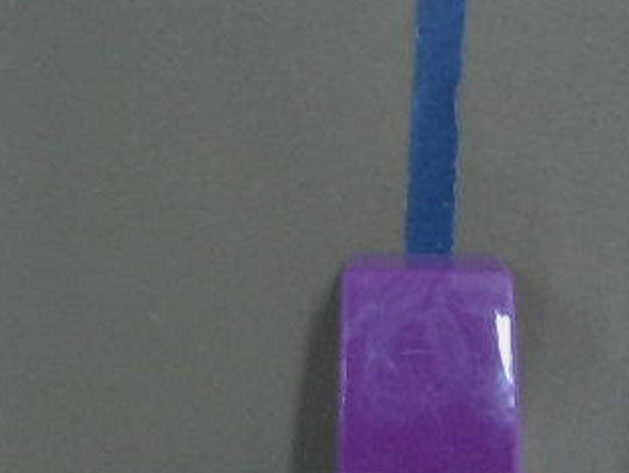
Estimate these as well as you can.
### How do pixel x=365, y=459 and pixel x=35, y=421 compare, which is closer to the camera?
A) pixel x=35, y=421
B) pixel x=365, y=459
B

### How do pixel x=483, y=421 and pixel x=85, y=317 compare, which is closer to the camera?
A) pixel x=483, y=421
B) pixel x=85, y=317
A

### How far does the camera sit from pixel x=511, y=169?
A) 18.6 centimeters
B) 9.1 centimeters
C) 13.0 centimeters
A

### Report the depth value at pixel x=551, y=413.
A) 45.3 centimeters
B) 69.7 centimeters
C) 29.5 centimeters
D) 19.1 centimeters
D

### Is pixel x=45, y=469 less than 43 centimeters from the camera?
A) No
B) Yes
B

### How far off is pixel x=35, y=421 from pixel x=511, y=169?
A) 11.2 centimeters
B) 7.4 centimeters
A

